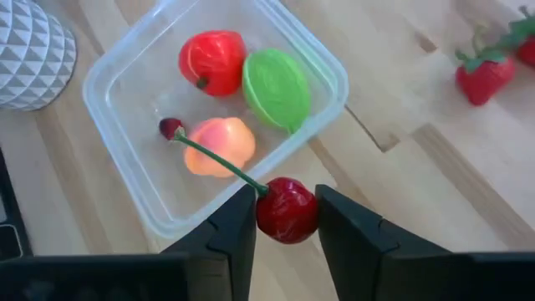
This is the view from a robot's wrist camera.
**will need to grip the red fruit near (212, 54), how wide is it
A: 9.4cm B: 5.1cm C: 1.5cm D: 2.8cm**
B

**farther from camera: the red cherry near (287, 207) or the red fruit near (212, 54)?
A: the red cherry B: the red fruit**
B

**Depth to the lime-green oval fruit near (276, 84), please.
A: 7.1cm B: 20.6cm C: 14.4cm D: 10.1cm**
B

